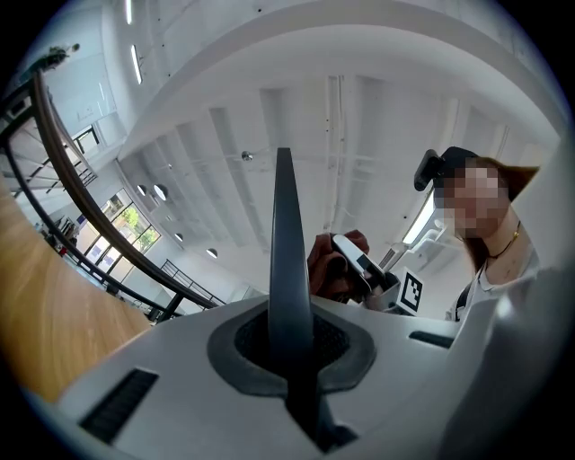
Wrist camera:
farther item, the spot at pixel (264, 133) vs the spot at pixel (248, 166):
spot at pixel (248, 166)
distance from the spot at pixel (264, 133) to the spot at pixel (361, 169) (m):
2.02
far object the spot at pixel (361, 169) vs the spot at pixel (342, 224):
spot at pixel (342, 224)
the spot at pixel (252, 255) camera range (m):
5.66
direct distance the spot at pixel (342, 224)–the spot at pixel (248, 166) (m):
2.70
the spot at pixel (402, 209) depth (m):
2.21
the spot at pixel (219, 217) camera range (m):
4.74
